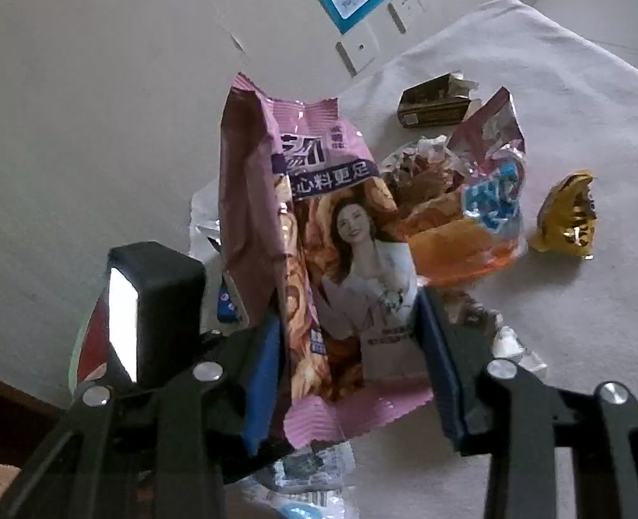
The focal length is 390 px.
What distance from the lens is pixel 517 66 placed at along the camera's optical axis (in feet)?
1.083

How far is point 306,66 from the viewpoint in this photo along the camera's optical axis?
68.2cm

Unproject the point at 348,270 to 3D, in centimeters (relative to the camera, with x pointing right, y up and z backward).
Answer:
(0.9, -0.4, -12.0)

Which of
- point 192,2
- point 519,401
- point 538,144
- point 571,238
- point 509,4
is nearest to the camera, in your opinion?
point 519,401

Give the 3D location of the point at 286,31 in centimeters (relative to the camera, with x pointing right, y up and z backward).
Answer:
(-6.9, 41.6, -62.2)

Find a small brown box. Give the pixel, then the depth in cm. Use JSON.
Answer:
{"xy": [433, 105], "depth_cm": 33.8}

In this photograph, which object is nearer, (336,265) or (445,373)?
(445,373)

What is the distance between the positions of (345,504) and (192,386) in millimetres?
213

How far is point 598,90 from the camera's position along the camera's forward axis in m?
0.264

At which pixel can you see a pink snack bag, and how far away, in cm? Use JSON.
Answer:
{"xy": [320, 208], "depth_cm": 12.5}

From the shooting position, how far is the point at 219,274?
414 mm

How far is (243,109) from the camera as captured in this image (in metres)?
0.140

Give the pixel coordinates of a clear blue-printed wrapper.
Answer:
(308, 491)

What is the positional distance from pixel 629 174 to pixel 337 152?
0.251m

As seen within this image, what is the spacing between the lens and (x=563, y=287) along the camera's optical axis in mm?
223

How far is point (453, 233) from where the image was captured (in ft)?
0.660

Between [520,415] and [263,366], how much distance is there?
60 millimetres

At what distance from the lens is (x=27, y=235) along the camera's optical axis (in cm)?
51.9

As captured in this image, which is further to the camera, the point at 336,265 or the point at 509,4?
the point at 509,4

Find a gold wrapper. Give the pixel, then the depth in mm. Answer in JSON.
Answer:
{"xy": [568, 214], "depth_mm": 217}
